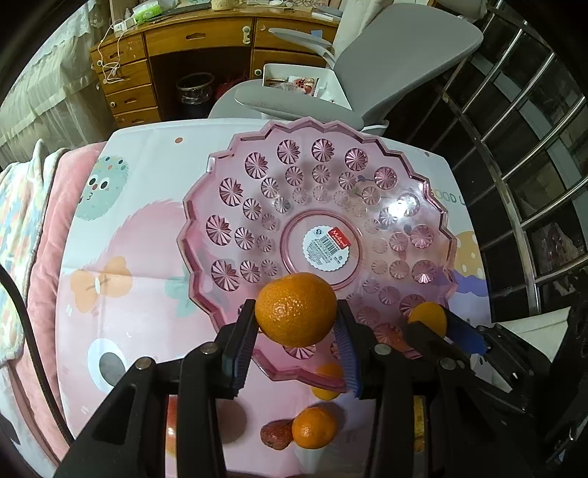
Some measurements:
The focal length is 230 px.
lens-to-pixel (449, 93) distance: 0.427 m
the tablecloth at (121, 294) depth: 0.200 m
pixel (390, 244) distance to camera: 0.256 m
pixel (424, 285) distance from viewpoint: 0.210 m
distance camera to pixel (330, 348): 0.175 m
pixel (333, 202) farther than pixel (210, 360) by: 0.205 m
